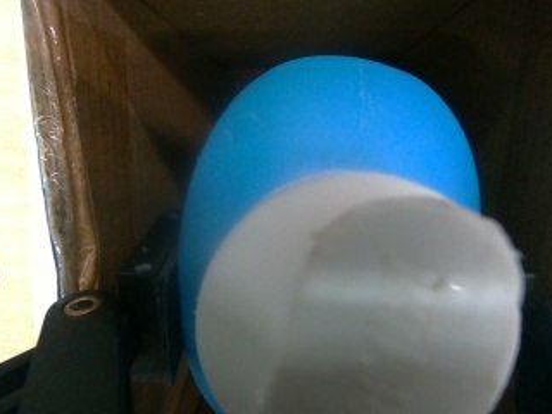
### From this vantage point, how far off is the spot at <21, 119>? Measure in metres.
0.238

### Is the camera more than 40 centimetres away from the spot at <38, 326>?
Nope.

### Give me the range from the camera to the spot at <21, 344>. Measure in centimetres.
26.7

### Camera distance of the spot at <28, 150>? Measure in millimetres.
241

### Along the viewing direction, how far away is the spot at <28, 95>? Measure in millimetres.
235

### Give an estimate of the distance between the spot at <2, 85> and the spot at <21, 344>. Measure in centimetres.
18.3

